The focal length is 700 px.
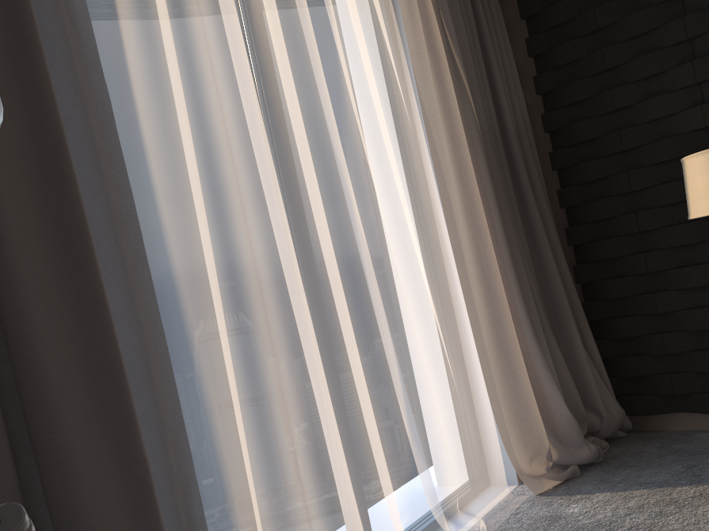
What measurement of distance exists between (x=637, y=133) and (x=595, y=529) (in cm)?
181

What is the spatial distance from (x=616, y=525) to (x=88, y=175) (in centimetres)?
202

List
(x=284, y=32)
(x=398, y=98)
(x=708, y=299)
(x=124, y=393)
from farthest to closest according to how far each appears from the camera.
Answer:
(x=708, y=299)
(x=398, y=98)
(x=284, y=32)
(x=124, y=393)

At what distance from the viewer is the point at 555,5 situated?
3.36 meters

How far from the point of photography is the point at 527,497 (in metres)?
2.86

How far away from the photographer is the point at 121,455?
4.61 ft

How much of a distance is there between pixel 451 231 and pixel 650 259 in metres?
1.06

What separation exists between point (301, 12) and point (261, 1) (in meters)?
0.19

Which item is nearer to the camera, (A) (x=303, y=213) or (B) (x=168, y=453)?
(B) (x=168, y=453)

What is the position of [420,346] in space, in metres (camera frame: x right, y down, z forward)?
(0.24, 0.30, 2.58)

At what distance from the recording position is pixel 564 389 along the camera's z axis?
3.13 m

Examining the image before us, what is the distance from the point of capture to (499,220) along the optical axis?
2971 millimetres

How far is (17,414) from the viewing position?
1414 mm

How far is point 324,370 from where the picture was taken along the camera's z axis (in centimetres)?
218

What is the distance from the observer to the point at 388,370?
7.61 ft

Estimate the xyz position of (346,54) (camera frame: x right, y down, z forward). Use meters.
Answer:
(-0.03, -0.77, 2.56)

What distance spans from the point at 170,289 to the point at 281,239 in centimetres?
38

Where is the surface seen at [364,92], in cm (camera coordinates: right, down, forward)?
(4, -63, 257)

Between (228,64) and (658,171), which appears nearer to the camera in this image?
(228,64)

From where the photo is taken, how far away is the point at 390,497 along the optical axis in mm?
2182

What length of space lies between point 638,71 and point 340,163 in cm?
166

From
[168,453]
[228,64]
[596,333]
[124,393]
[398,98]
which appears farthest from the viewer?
[596,333]

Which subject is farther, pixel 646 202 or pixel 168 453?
pixel 646 202
